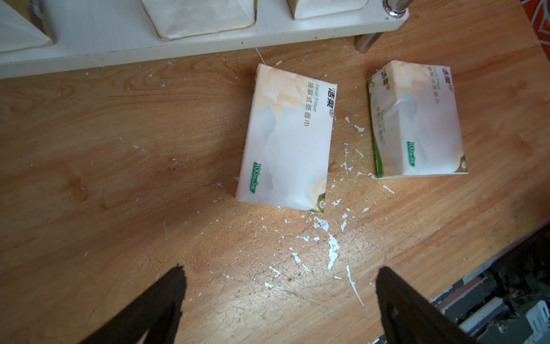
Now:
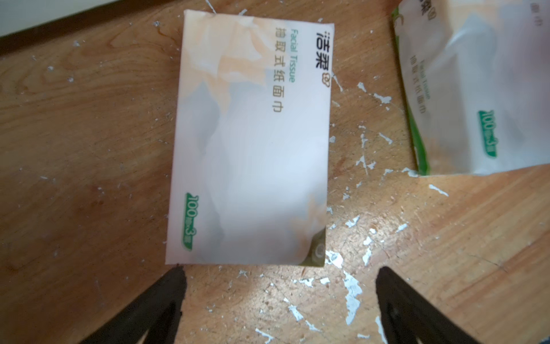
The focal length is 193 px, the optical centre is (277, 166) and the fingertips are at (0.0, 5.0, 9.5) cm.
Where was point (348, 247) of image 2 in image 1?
[332, 218]
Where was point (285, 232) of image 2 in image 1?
[305, 190]
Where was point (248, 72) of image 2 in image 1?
[292, 102]
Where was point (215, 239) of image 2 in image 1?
[268, 189]
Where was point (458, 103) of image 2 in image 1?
[398, 136]
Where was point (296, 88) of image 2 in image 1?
[316, 115]
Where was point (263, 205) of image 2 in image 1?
[295, 174]
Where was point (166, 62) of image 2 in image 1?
[228, 84]
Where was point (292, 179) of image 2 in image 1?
[310, 162]
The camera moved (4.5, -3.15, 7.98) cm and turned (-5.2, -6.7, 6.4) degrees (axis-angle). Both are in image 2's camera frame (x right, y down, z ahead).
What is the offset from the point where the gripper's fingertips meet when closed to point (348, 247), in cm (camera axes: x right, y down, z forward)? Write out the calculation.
Same point in image 1: (332, 218)
Lens distortion: small
With the camera's turn undone = (332, 218) rotated by (5.2, 6.7, -6.4) degrees = (361, 194)
Disparity in y = 194 - 247 = -53 px
Pixels from centre = 194 - 166 = 28 px
Depth = (focal length * move down - pixels from centre * move ahead) / disparity = (193 * (-3.15) - 28 * 7.98) / (-53) = (-607.95 - 223.44) / (-53) = -831.39 / (-53) = 15.7 cm
Right of the camera ~ 5.8 cm
Down from the camera ~ 6.1 cm
Offset = (right, down, depth) - fingertips = (5.8, 6.1, 15.7) - (0.0, 5.0, 9.5) = (5.8, 1.1, 6.2) cm
If I closed now, would that point be between the fingertips? no
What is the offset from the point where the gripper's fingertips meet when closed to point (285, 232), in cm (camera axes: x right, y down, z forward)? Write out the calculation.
Same point in image 1: (305, 190)
Lens distortion: small
With the camera's turn undone = (305, 190) rotated by (5.2, 6.7, -6.4) degrees = (330, 168)
Disparity in y = 168 - 232 = -64 px
Pixels from centre = 168 - 166 = 2 px
Depth = (focal length * move down - pixels from centre * move ahead) / disparity = (193 * (-3.15) - 2 * 7.98) / (-64) = (-607.95 - 15.96) / (-64) = -623.91 / (-64) = 9.7 cm
Right of the camera ~ 0.4 cm
Down from the camera ~ 3.1 cm
Offset = (right, down, depth) - fingertips = (0.4, 3.1, 9.7) - (0.0, 5.0, 9.5) = (0.4, -1.9, 0.2) cm
If I closed now, would that point be between the fingertips? maybe
